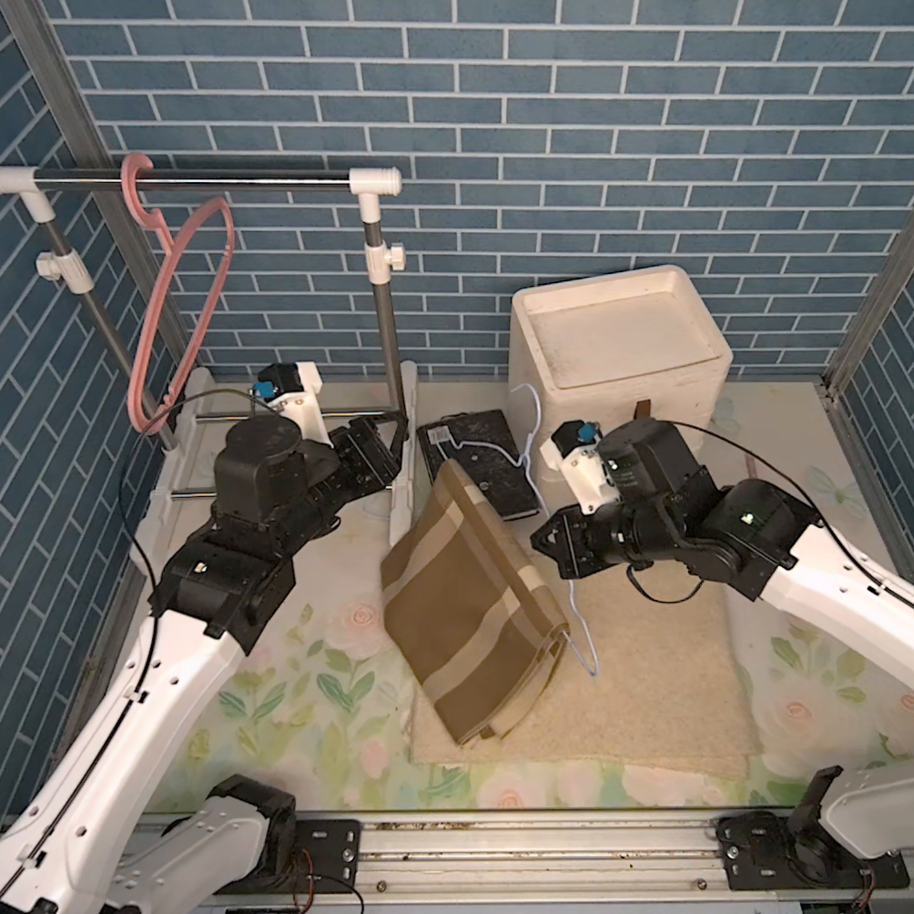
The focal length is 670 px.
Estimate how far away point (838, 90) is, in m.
0.88
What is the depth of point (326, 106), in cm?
89.4
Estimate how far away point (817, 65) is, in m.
0.85
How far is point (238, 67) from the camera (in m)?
0.85
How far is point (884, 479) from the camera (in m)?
1.14
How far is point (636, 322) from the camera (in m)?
0.98
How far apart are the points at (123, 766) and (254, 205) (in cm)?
80.9
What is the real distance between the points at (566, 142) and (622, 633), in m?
0.68
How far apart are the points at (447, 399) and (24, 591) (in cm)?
65.6
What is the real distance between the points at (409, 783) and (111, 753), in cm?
46.3
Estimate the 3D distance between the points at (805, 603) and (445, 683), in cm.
49.2
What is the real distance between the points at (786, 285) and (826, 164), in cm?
20.9
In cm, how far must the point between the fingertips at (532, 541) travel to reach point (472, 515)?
13.4
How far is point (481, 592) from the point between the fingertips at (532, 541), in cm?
14.0
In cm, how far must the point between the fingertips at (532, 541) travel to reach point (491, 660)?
18.7
